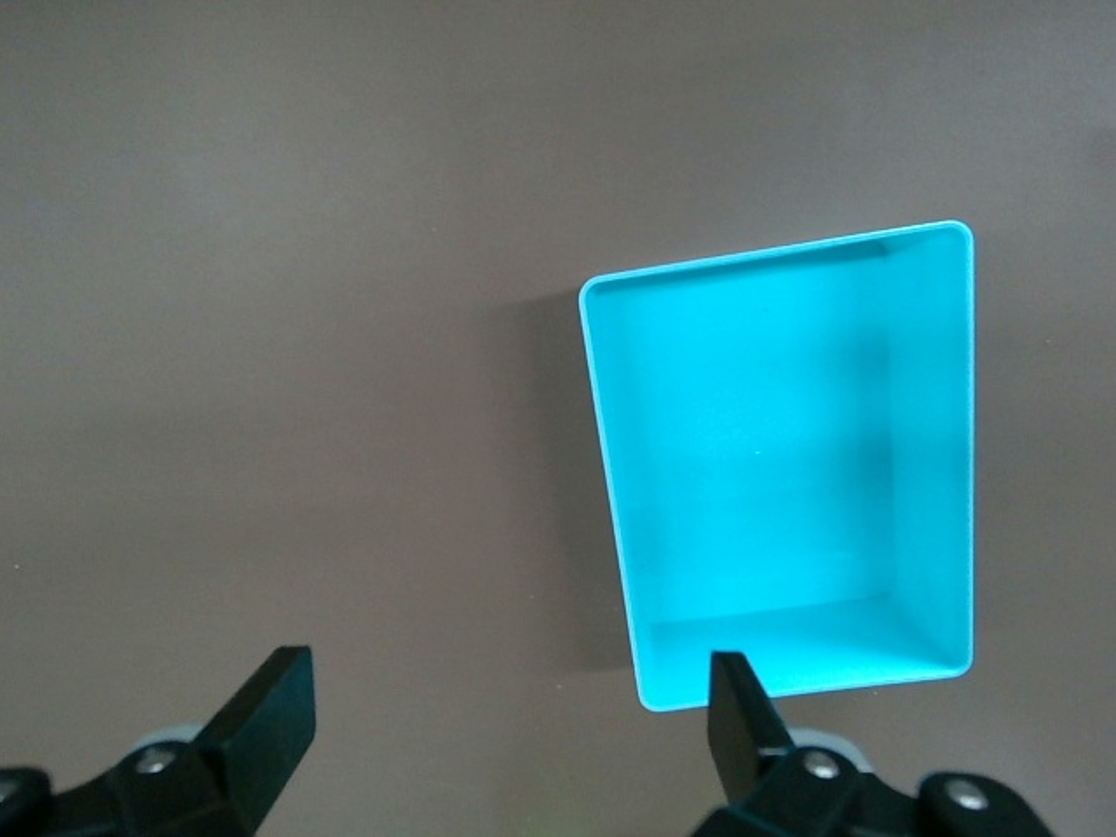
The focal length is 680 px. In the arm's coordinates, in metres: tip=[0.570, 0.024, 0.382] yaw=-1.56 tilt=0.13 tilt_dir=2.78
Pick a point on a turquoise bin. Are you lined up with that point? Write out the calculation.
Turquoise bin: at (785, 387)
Going straight down, the gripper lands at: (566, 382)
Offset right in the image: about 0.173 m
Offset up in the image: about -0.005 m
Image right, in the arm's axes = (cos(yaw), sin(yaw)) = (cos(-1.56), sin(-1.56)) = (0.011, -1.000)
Image up, in the arm's axes = (-sin(yaw), cos(yaw)) = (1.000, 0.011)
Move = offset right * image right + offset up * image up = 0.173 * (0.011, -1.000) + (-0.005) * (1.000, 0.011) = (-0.003, -0.173) m
Goal = tip + move = (0.570, 0.024) + (-0.003, -0.173) = (0.567, -0.149) m
Length of the move = sqrt((-0.003)^2 + (-0.173)^2) = 0.173 m
Lined up (within 0.02 m)? 0.173 >= 0.02, so no
